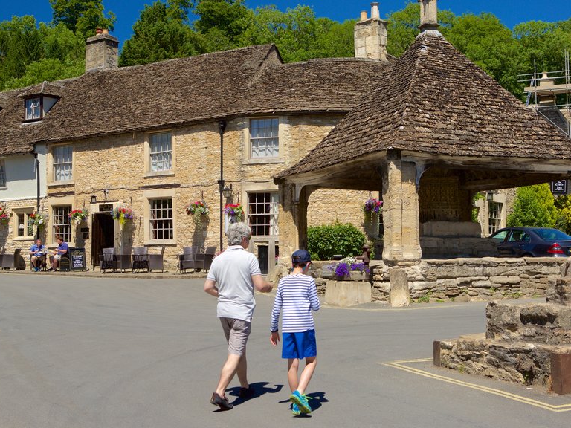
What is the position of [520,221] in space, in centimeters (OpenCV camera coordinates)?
(1022, 34, 3148)

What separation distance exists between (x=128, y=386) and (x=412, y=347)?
12.3ft

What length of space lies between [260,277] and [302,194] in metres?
12.4

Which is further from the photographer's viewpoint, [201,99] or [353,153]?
[201,99]

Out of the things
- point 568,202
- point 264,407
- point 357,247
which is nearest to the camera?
point 264,407

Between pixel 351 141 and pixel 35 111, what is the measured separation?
2078 cm

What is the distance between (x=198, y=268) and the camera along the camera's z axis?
25.0m

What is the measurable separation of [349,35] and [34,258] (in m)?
36.1

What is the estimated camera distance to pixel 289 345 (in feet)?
20.4

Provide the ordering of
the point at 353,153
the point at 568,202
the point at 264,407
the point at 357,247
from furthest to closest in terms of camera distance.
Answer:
1. the point at 568,202
2. the point at 357,247
3. the point at 353,153
4. the point at 264,407

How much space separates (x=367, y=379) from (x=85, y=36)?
5960 cm

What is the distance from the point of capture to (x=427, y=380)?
7311 mm

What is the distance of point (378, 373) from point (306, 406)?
1.97 m

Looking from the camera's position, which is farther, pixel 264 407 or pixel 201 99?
pixel 201 99

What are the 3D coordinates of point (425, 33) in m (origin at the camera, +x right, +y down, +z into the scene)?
(3.47, -4.49, 18.03)

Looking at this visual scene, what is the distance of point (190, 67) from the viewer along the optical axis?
30.2m

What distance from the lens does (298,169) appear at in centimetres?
1783

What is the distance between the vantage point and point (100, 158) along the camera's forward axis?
29.0 metres

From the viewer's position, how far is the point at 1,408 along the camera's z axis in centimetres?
651

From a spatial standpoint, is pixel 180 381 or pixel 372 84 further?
pixel 372 84

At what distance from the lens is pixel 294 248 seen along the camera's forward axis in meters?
18.9

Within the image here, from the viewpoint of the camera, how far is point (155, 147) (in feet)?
91.3

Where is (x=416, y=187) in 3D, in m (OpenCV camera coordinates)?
(2.68, -0.54, 14.89)
